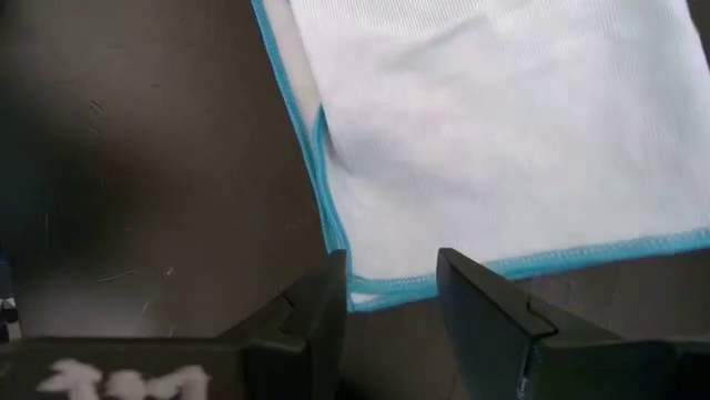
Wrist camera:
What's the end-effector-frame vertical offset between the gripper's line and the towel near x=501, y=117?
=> Up by 35 mm.
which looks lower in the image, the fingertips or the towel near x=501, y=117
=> The fingertips.
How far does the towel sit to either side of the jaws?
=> Right by 53 mm.
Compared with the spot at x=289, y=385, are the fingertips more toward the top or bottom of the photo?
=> Top.
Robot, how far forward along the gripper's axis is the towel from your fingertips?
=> 66 mm.
